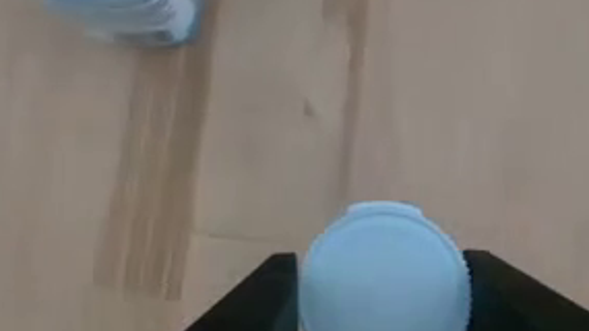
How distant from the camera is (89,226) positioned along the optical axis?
21.2 cm

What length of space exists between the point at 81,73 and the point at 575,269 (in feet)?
0.549

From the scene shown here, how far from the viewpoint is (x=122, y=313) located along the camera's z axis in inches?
8.23

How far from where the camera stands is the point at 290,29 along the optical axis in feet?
0.700

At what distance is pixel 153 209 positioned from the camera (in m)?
0.211

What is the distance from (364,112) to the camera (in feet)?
0.690

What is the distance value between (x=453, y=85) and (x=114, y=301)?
126 millimetres

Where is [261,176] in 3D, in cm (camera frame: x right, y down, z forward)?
(-1.0, 0.4, 21.0)

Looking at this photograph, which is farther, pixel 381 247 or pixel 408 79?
pixel 408 79

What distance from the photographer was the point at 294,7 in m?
0.214

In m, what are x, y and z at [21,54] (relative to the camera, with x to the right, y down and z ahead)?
(-0.088, -0.036, 0.217)

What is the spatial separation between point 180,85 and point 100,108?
27mm

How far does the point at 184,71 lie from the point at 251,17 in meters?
0.027

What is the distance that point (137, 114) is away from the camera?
21.3 cm

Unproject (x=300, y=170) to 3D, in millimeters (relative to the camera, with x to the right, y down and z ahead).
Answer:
(2, 2, 210)

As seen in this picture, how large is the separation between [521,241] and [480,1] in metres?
0.077

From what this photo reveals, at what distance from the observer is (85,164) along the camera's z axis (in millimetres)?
213

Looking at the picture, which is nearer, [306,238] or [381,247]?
[381,247]

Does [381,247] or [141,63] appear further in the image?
[141,63]

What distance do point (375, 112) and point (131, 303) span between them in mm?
97

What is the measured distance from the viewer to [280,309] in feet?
0.271
